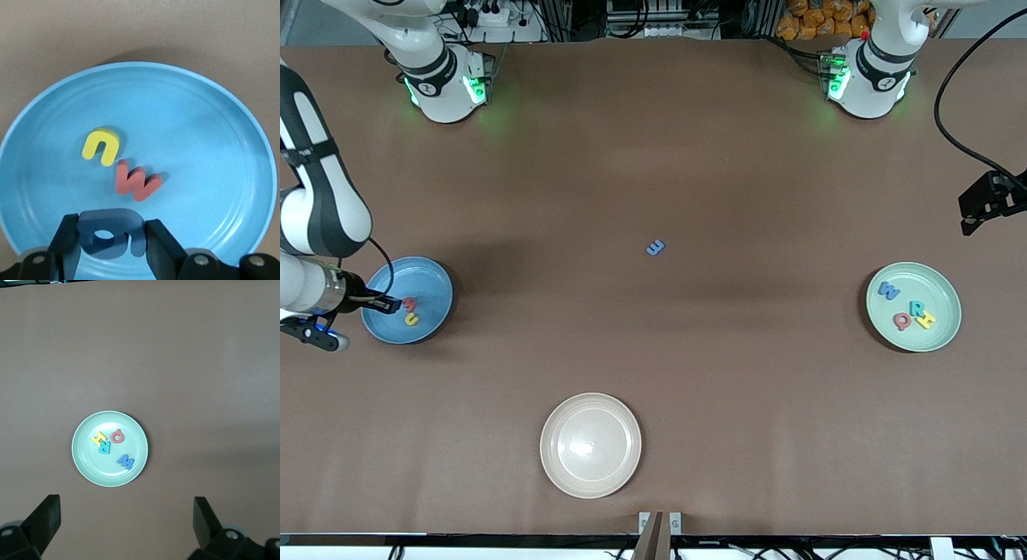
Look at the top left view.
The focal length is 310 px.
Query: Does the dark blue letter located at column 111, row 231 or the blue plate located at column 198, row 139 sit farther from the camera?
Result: The blue plate, I'd say.
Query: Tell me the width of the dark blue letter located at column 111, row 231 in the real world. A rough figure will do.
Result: Approximately 3 cm.
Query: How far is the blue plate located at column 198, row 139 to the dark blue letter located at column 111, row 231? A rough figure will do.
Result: Straight line: 11 cm.
